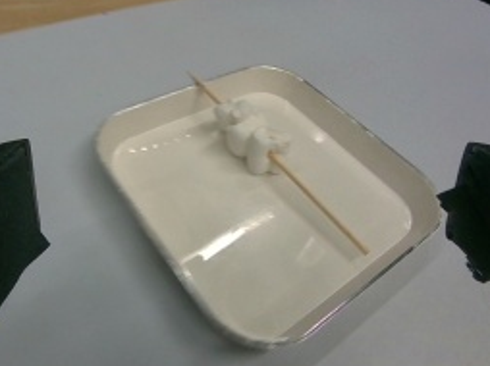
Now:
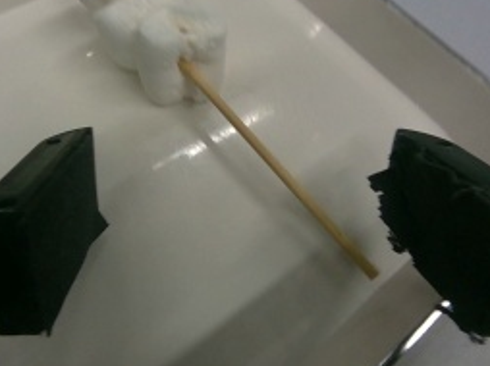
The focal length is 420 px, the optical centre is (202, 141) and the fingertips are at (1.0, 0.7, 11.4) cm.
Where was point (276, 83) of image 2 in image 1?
[311, 168]
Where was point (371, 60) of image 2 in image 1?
[360, 160]
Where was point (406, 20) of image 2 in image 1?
[377, 140]
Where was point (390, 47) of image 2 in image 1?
[369, 153]
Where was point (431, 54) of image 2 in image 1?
[390, 157]
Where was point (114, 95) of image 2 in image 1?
[231, 168]
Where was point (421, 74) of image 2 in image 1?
[386, 167]
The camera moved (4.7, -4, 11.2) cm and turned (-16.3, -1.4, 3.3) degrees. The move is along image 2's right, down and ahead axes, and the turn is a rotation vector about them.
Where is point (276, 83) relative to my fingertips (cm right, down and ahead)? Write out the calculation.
Same point in image 1: (311, 168)
Lens distortion: small
With the camera's turn undone = (311, 168) rotated by (16.3, 1.4, -3.3) degrees = (323, 40)
Parallax in x = 323 - 276 = 47 px
Pixels from centre = 323 - 202 = 121 px
Depth = (focal length × move right - pixels from centre × move ahead) / parallax = (420 × 4.7 - 121 × 11.2) / 47 = (1974 - 1355.2) / 47 = 618.8 / 47 = 13.2 cm
Right of the camera = (x - centre x) × depth / focal length = (276 - 202) × 13.2 / 420 = 2.3 cm
Down from the camera = (y - centre y) × depth / focal length = (83 - 141) × 13.2 / 420 = -1.8 cm
From the fingertips = (right, down, depth) - fingertips = (2.3, -1.8, 13.2) - (1.0, 0.7, 11.4) = (1.3, -2.5, 1.8) cm
Would the fingertips close on that exact spot? no
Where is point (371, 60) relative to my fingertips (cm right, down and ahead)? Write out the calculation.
Same point in image 1: (360, 160)
Lens distortion: small, but the parallax is too slight for a reliable depth
Depth ≈ 13.6 cm
Right of the camera = (x - centre x) × depth / focal length = (371 - 202) × 13.6 / 420 = 5.5 cm
Down from the camera = (y - centre y) × depth / focal length = (60 - 141) × 13.6 / 420 = -2.6 cm
From the fingertips = (right, down, depth) - fingertips = (5.5, -2.6, 13.6) - (1.0, 0.7, 11.4) = (4.5, -3.3, 2.2) cm
Would the fingertips close on that exact spot? no
